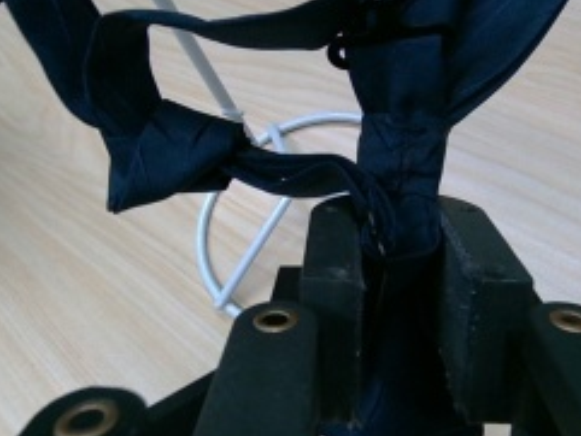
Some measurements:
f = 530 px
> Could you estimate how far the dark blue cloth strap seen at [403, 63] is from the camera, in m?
~0.086 metres.
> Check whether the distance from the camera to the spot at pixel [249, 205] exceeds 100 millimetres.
Yes.
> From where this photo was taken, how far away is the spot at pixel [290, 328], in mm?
~70 millimetres.
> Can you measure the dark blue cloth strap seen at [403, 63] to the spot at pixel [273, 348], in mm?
~51 millimetres.
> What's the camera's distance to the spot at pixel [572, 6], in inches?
~12.0 inches.
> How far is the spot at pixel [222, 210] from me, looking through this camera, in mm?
~313 millimetres.
